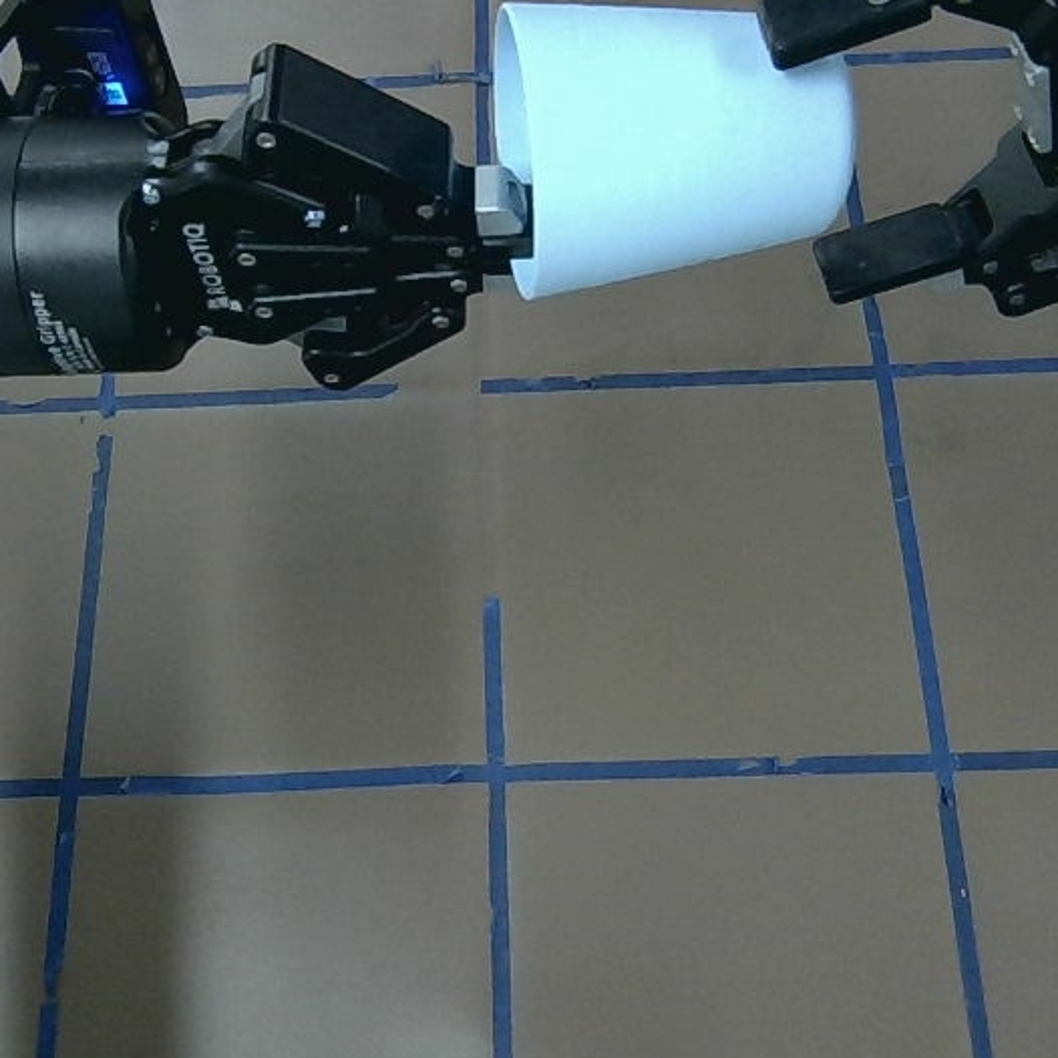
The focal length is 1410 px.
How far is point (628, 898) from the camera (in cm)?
75.2
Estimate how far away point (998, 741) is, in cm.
77.8
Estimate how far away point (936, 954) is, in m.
0.737
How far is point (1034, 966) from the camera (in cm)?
73.2
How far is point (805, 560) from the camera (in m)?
0.828
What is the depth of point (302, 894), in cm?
76.6
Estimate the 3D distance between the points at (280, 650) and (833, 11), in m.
0.577
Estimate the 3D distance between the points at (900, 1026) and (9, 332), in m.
0.590
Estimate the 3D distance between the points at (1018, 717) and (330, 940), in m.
0.396
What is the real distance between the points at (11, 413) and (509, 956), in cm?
45.2
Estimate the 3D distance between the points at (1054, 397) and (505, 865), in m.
0.437
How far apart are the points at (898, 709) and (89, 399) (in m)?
0.526
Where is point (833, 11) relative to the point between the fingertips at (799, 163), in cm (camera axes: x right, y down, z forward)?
-0.3, -2.8, -4.7
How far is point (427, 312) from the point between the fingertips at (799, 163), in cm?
11.5
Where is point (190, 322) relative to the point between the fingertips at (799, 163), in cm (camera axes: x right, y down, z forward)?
-17.2, 4.0, 4.4
